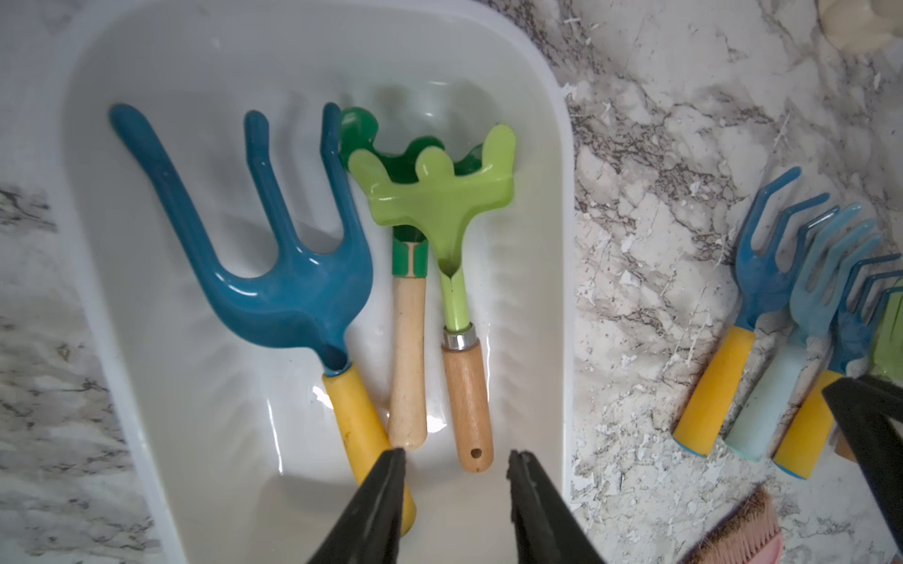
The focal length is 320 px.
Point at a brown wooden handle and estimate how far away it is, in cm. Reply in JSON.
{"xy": [467, 391], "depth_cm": 17.8}
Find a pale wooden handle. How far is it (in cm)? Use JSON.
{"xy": [408, 361], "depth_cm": 17.1}
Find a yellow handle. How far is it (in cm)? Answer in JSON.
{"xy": [361, 419], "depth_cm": 16.2}
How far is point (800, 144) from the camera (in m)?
0.257
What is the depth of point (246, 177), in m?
0.150
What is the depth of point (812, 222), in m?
0.271
